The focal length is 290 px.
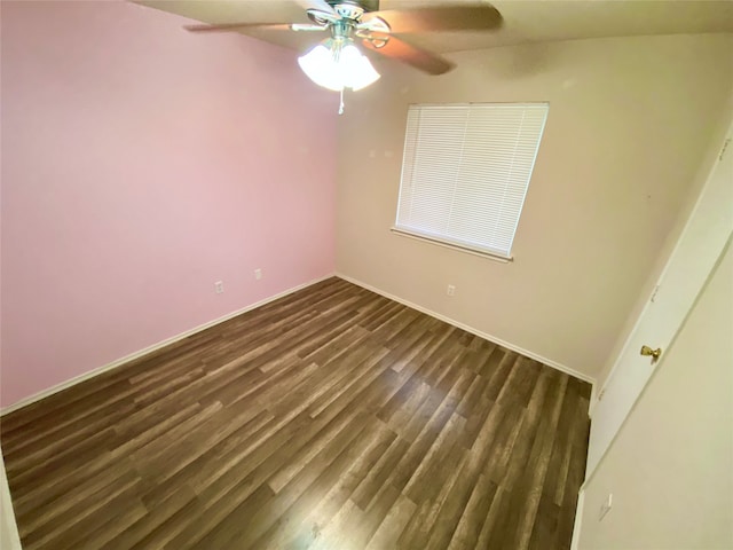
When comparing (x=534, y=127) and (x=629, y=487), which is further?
(x=534, y=127)

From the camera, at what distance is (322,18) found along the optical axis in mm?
1167

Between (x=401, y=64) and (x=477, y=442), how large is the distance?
3.09 meters

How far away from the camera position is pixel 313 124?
297cm

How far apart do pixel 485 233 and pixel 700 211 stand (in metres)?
1.31

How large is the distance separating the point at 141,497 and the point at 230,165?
2.28 m

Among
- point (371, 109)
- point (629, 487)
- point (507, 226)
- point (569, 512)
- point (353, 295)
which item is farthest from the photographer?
point (353, 295)

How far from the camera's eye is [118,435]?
1.70 meters

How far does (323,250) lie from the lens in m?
3.66

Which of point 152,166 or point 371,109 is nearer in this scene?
point 152,166

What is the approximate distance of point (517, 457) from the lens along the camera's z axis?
1743 millimetres

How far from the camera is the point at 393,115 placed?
2.80m

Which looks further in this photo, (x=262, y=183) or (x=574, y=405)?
(x=262, y=183)

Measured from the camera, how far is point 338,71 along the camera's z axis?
1.26 metres

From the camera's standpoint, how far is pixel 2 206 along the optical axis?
1554mm

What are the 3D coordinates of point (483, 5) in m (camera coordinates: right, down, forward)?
(0.59, -1.36, 1.46)

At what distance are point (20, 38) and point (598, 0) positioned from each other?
9.17 ft

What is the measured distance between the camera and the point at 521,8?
1.50m

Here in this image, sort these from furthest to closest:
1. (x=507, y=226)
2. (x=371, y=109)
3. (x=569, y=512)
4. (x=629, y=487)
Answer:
(x=371, y=109) > (x=507, y=226) > (x=569, y=512) > (x=629, y=487)

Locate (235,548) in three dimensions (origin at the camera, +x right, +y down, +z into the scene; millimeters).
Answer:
(-578, 1203, 1270)

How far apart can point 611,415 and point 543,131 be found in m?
1.92

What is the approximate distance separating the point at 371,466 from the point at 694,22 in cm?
287

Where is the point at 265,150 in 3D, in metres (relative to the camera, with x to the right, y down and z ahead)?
(-0.93, -1.15, 2.66)
